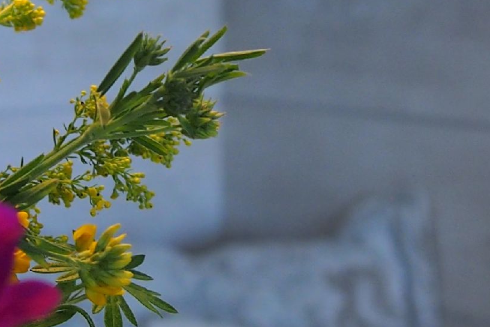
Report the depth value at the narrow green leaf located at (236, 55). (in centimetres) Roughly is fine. 27
